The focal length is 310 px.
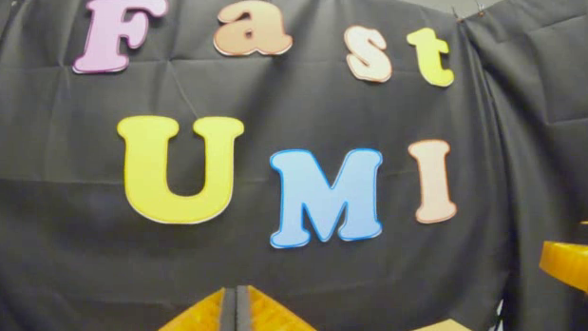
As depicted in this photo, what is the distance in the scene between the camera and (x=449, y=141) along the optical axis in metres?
0.968

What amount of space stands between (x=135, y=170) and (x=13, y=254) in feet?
1.701

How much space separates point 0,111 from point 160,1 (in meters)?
0.701

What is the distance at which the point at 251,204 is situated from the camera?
836mm

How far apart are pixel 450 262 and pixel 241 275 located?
0.656 metres

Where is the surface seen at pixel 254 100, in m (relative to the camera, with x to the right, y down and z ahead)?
(-0.116, -0.221, 0.882)

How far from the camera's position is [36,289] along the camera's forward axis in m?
0.595

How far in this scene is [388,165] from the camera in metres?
0.930

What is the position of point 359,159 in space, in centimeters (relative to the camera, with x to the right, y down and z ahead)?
(20.1, -2.0, 91.0)

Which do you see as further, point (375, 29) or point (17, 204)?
point (375, 29)

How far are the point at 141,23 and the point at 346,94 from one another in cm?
73.3

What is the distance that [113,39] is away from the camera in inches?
30.58

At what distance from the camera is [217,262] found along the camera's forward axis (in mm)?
797

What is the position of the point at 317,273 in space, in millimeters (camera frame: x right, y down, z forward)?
(80, 356, 840)

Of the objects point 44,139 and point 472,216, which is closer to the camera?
point 44,139

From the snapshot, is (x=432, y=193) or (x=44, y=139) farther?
(x=432, y=193)

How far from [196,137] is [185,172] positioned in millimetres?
119

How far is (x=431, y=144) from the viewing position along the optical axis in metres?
0.943

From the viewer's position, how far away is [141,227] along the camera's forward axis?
74.3cm

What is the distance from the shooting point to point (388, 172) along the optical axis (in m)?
0.925

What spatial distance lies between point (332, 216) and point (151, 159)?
549mm
